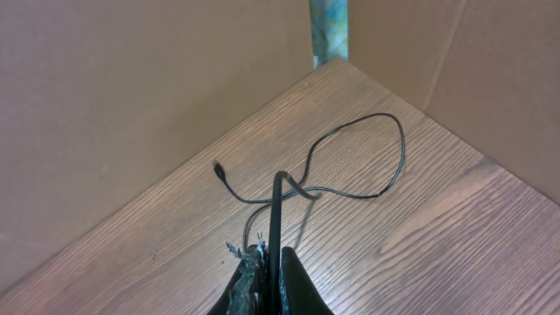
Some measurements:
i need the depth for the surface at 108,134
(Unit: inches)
Somewhere near 18.0 inches.

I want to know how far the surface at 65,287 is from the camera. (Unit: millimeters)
The surface at 65,287 sits about 529 millimeters away.

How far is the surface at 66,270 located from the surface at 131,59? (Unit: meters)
Close to 0.435 meters.

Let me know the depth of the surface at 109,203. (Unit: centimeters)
Roughly 55.2 centimeters from the viewpoint.

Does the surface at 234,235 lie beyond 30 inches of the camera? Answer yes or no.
no

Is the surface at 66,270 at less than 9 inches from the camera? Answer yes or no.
no

